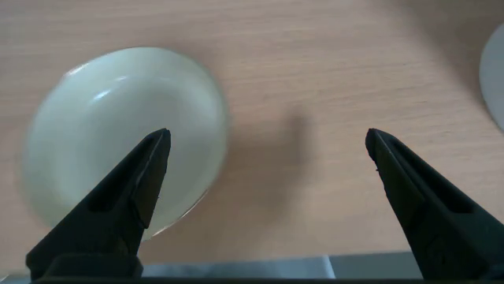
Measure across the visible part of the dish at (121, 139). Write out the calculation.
Actual size ≈ 14.2 cm
Edges: (30, 125), (224, 155)
Apparent size = √((224 - 30)² + (155 - 125)²) = 196 px
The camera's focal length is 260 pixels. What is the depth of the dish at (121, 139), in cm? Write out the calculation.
Distance = focal length × actual size / apparent size = 260 × 14.2 / 196 = 18.8 cm
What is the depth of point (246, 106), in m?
0.200
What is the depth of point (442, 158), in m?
0.171
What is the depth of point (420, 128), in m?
0.180
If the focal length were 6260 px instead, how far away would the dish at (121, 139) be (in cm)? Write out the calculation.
Distance = focal length × actual size / apparent size = 6260 × 14.2 / 196 = 453.5 cm
